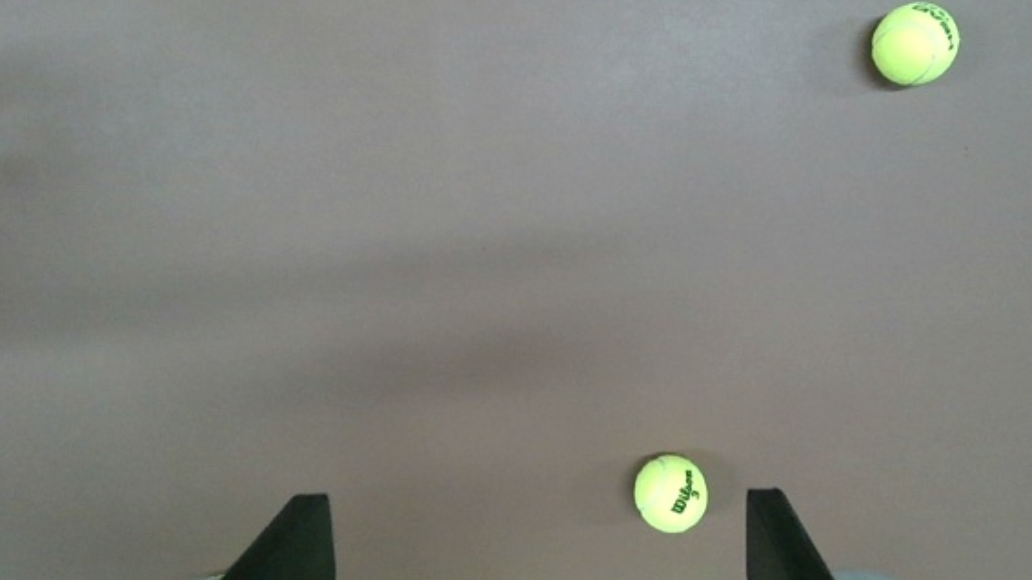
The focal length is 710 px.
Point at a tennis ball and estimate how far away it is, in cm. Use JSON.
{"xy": [916, 37], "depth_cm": 56.8}
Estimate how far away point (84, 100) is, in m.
0.647
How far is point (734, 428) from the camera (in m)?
0.689
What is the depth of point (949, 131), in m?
0.637
